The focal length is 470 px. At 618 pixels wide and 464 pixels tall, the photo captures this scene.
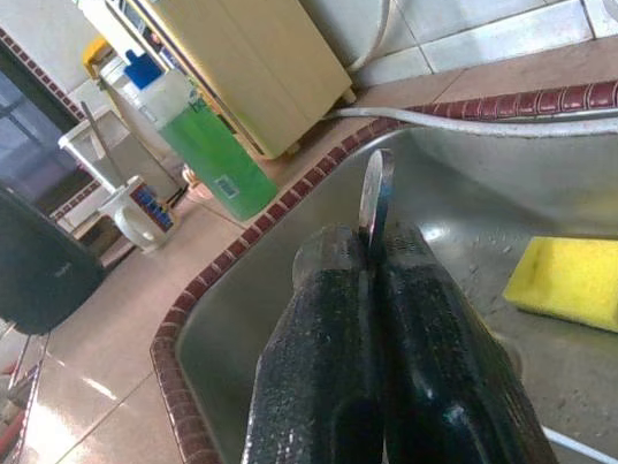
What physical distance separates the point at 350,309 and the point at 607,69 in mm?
326

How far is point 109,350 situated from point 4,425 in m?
0.424

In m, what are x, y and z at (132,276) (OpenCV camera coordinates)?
(-0.245, 0.062, 0.658)

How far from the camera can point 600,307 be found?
0.325 m

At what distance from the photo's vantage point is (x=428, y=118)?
1.389ft

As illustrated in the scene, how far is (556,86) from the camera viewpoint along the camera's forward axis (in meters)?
0.324

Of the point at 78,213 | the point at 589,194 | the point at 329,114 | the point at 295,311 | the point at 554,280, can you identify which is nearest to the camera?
the point at 295,311

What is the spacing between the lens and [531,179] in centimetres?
36.8

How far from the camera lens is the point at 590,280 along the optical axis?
1.118ft

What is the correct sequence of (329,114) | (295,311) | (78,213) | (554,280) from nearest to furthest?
(295,311)
(554,280)
(329,114)
(78,213)

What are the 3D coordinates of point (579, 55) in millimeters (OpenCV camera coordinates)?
(205, -133, 333)

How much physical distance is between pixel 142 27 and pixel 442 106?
37.8cm

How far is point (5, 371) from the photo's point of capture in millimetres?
1045

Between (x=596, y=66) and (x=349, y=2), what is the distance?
12.27 inches

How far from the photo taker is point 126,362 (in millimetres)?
441

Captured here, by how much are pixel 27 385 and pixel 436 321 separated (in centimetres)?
67.8

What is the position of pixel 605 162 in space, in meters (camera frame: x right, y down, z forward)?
(0.195, -0.045, 0.291)

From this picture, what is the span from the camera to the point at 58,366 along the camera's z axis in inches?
22.19

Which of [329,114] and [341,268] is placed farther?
[329,114]

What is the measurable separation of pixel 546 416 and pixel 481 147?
0.703 ft

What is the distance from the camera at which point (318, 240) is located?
8.8 cm

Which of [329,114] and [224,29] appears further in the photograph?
[329,114]

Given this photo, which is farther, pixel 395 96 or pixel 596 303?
pixel 395 96
